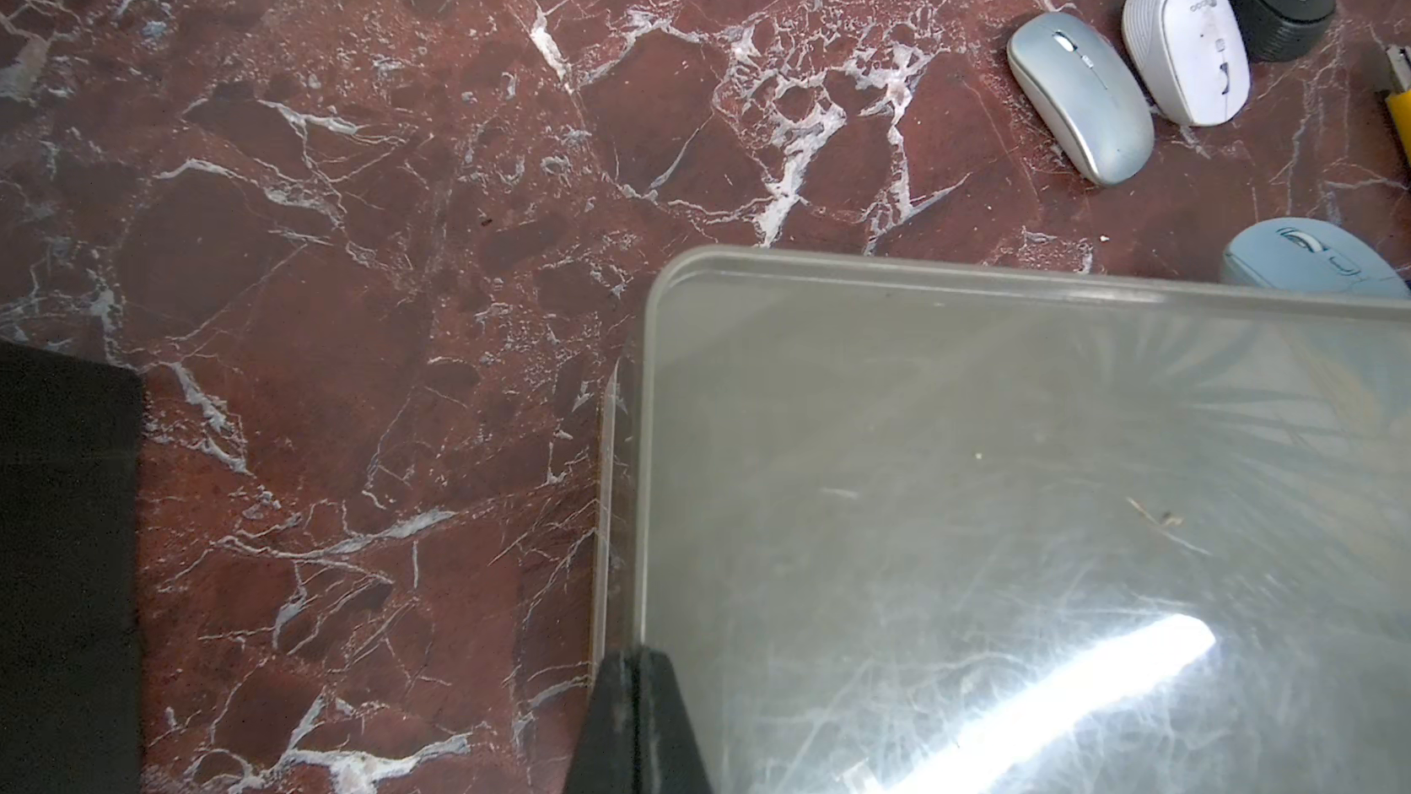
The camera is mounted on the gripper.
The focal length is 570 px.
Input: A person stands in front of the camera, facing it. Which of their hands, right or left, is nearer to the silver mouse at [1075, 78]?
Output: left
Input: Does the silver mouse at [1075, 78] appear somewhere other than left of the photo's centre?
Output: yes
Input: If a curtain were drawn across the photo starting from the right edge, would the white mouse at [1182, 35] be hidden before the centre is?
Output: yes
